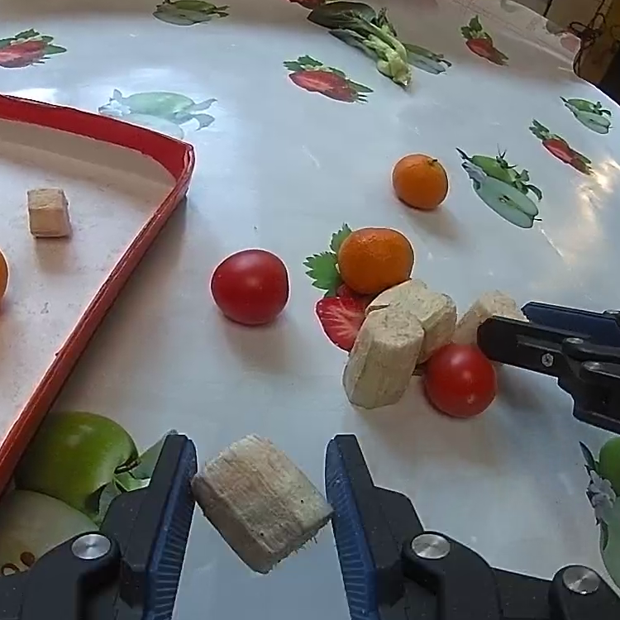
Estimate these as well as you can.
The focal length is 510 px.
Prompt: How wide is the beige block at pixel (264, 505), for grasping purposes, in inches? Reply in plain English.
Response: The beige block at pixel (264, 505) is approximately 0.9 inches in width.

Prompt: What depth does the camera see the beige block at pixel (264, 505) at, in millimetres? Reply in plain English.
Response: The beige block at pixel (264, 505) sits 106 millimetres from the camera.

